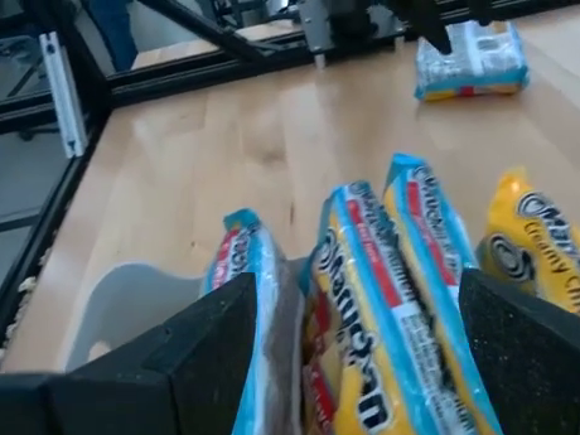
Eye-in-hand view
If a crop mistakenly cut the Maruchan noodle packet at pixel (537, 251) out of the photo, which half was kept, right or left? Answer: left
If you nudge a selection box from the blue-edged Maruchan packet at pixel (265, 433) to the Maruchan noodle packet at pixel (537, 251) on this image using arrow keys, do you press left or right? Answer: right
